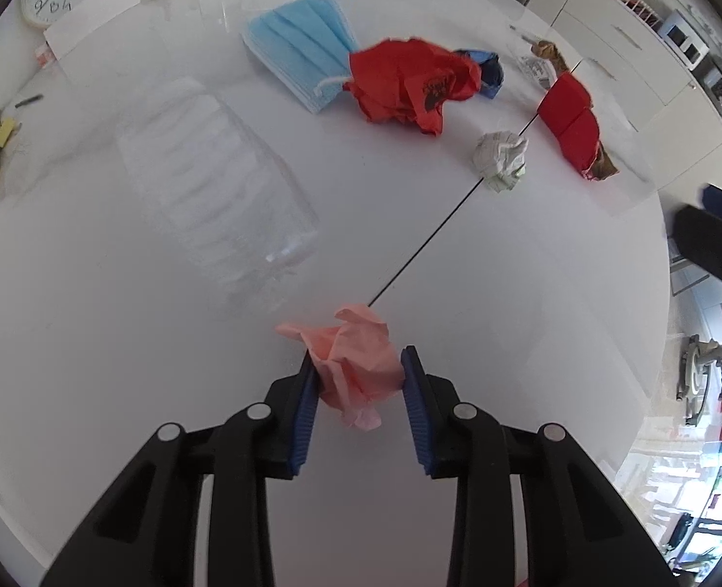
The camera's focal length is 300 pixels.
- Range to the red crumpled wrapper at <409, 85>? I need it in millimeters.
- The camera is 138 mm from the red crumpled wrapper at <409, 85>.
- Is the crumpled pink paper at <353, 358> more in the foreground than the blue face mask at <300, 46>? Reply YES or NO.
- YES.
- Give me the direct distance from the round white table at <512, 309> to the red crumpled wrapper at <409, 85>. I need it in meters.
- Around 0.140 m.
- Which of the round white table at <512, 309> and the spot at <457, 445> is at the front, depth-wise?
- The closer one is the spot at <457, 445>.
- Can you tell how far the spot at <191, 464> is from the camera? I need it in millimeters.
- It's roughly 62 mm from the lens.
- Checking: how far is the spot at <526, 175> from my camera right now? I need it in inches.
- 7.1 in or so.
